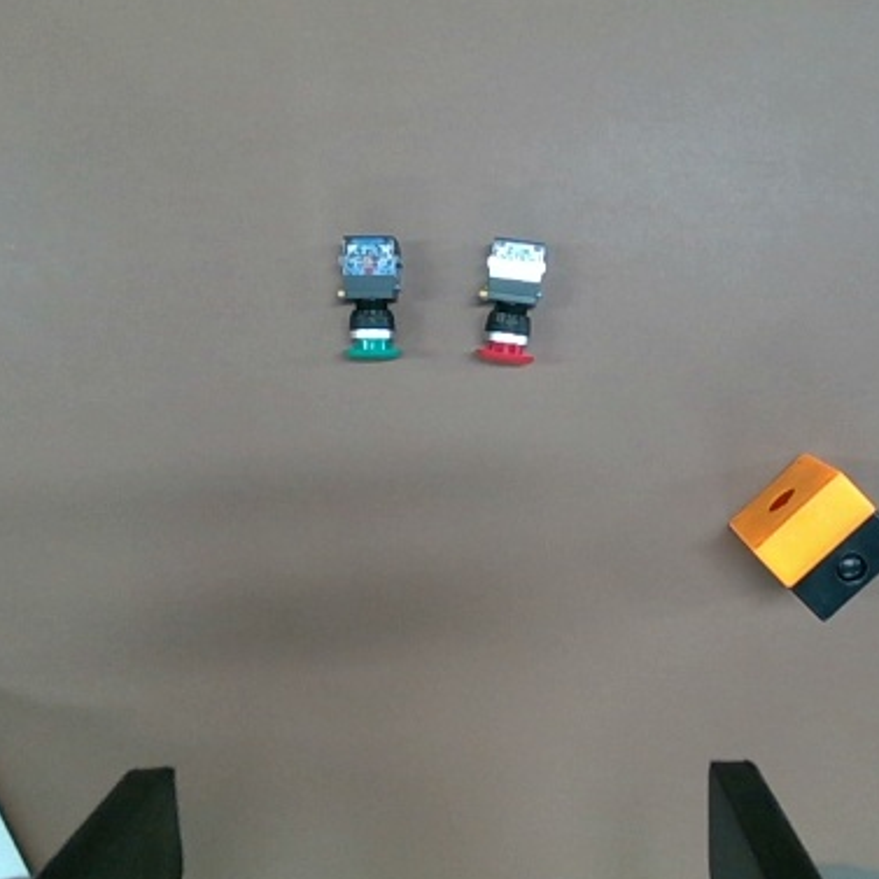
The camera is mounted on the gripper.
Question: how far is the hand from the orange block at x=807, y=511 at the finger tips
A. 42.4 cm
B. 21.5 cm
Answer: A. 42.4 cm

